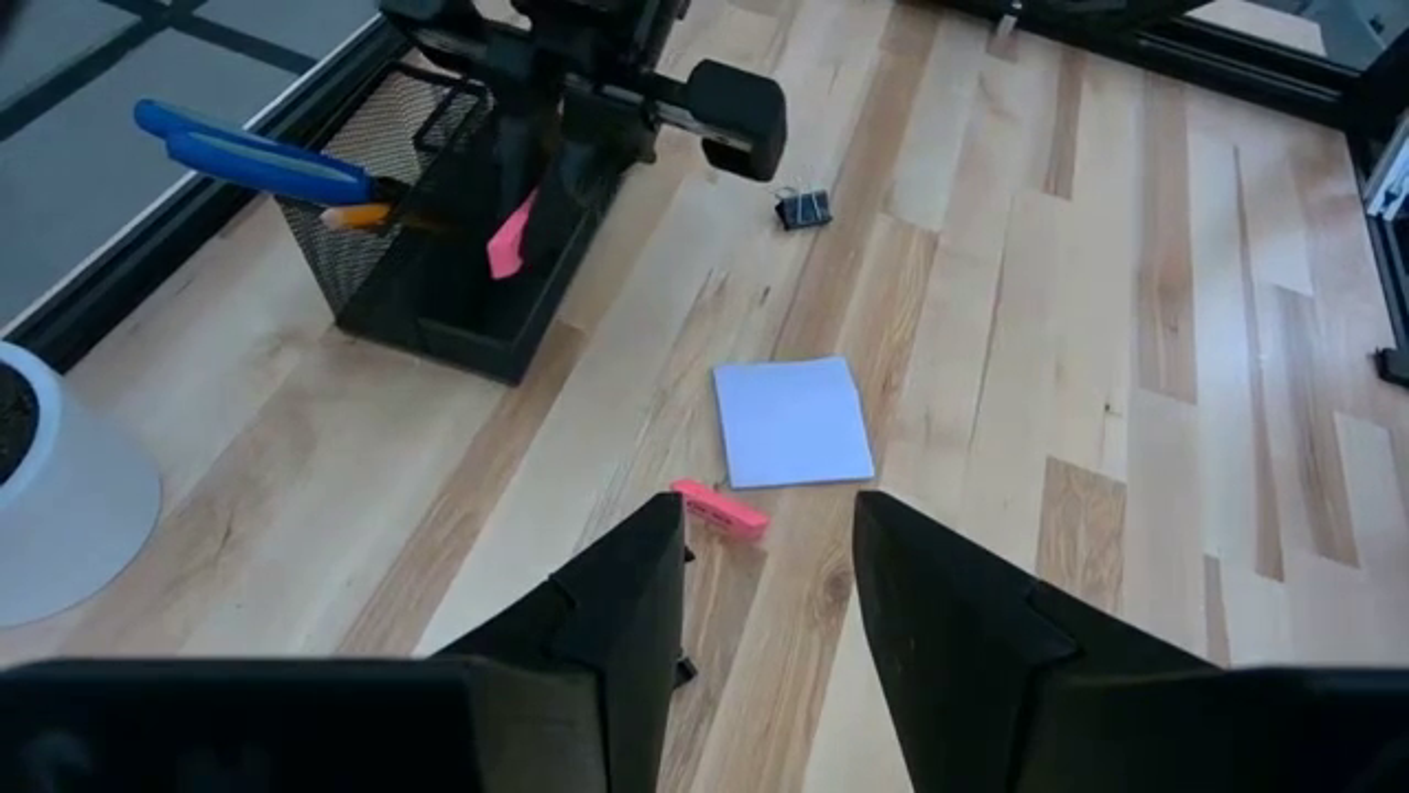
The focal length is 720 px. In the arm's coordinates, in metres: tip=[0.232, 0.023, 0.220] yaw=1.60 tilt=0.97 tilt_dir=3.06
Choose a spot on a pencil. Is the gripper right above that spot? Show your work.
Pencil: pixel (364, 219)
Spot straight below the gripper: (648, 763)
Offset right in the image ≈ -0.134 m
Offset up in the image ≈ 0.180 m
Image right, in the arm's axes = (cos(yaw), sin(yaw)) = (cos(1.60), sin(1.60)) = (-0.029, 1.000)
Image up, in the arm's axes = (-sin(yaw), cos(yaw)) = (-1.000, -0.029)
Move = offset right × image right + offset up × image up = -0.134 × (-0.029, 1.000) + 0.180 × (-1.000, -0.029) = (-0.176, -0.139) m
Target = tip + move = (0.232, 0.023) + (-0.176, -0.139) = (0.056, -0.116) m
Distance to move = √((-0.176)² + (-0.139)²) = 0.224 m
Lined up (within 0.02 m)? 0.224 ≥ 0.02, so no
